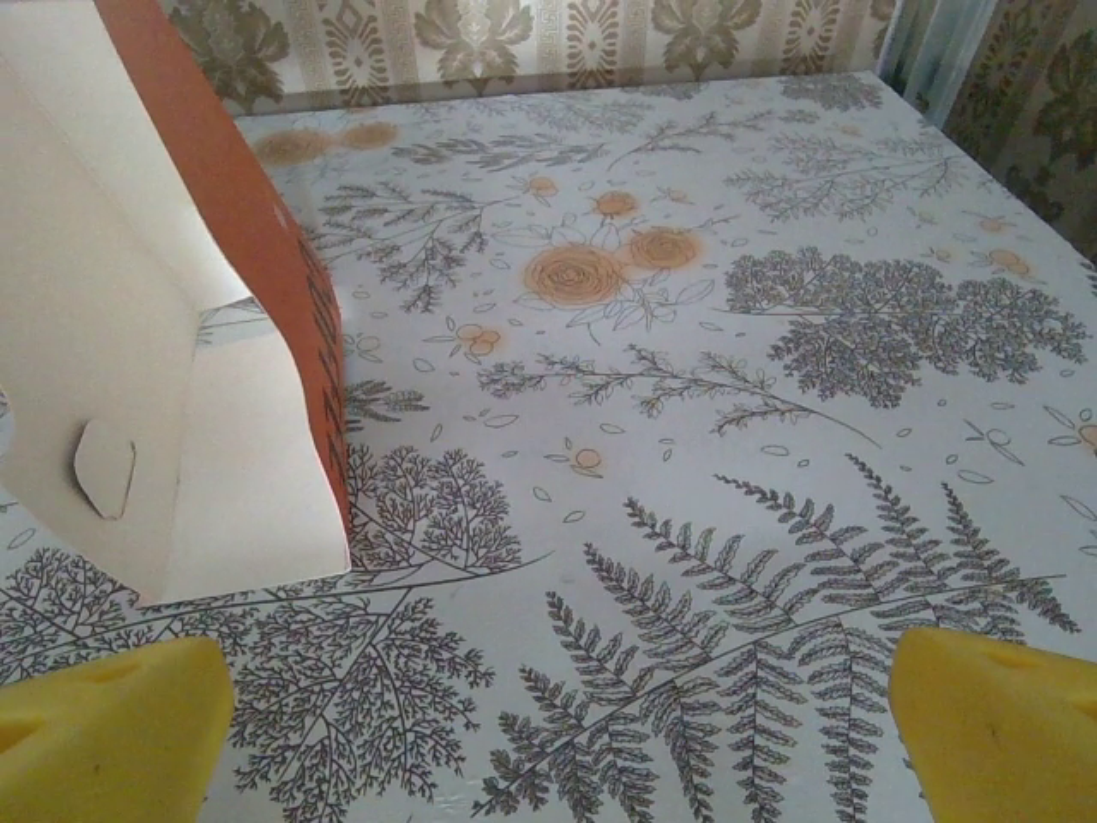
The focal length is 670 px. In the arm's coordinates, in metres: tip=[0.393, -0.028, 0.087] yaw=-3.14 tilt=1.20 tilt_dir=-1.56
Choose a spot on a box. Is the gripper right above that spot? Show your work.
Box: at (184, 462)
Where the gripper would land: (565, 801)
Offset right in the image ≈ -0.117 m
Offset up in the image ≈ 0.095 m
Image right, in the arm's axes = (cos(yaw), sin(yaw)) = (cos(-3.14), sin(-3.14)) = (-1.000, -0.002)
Image up, in the arm's axes = (-sin(yaw), cos(yaw)) = (0.002, -1.000)
Move = offset right · image right + offset up · image up = -0.117 · (-1.000, -0.002) + 0.095 · (0.002, -1.000) = (0.117, -0.095) m
Target = tip + move = (0.393, -0.028) + (0.117, -0.095) = (0.510, -0.123) m
Distance to move = √(0.117² + (-0.095)²) = 0.151 m
Lined up (within 0.02 m)? 0.151 ≥ 0.02, so no
